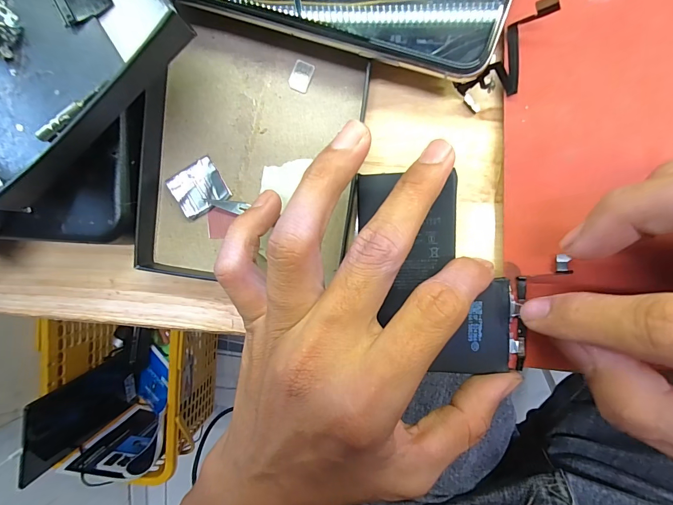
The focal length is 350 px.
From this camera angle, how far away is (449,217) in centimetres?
15.2

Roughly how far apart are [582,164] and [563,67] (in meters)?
0.040

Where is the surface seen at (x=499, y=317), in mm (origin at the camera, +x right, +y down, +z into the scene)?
(72, 29, 149)

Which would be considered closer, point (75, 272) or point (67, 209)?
point (67, 209)

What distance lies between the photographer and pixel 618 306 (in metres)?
0.103

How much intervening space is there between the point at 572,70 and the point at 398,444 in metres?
0.166

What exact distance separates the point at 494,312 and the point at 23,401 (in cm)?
73.7

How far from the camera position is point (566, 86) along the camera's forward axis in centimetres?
14.1

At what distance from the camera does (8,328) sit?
56.4 cm

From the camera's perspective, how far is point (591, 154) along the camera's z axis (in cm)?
14.2

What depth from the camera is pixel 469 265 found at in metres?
0.132

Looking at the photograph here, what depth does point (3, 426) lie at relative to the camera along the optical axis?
557 mm

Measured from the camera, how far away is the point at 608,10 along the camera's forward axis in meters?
0.138

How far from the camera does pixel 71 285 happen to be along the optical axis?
0.615ft

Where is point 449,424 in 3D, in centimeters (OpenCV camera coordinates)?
(4.7, 7.2, 13.9)

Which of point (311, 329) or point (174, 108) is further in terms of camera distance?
point (174, 108)

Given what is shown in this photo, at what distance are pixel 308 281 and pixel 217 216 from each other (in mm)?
74

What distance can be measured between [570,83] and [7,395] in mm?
778

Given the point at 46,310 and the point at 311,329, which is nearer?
the point at 311,329

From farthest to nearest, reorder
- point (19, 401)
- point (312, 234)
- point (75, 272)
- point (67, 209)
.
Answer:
point (19, 401) → point (75, 272) → point (67, 209) → point (312, 234)

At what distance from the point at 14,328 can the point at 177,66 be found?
62.8 cm

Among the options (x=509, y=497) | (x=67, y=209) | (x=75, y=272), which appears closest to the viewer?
(x=67, y=209)

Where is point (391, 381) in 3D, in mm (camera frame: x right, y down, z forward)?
(18, 42, 110)
